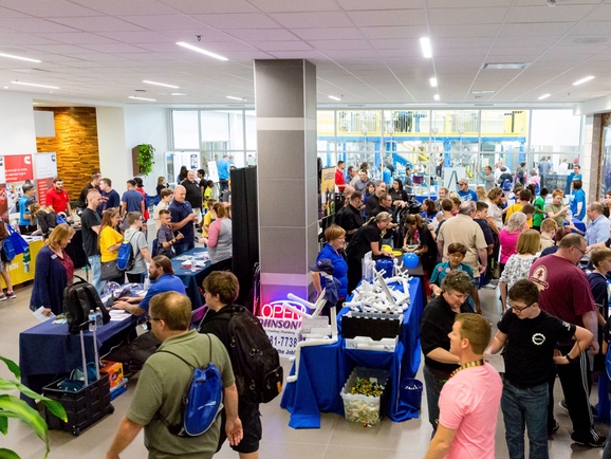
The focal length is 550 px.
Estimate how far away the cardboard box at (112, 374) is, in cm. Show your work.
Edge pixels: (111, 361), (111, 388)
Actual size ≈ 25.1 cm
Size in pixels = 388 − 361 = 27 px
Depth = focal length × actual size ÷ size in pixels = 550 × 25.1 ÷ 27 = 511.3 cm
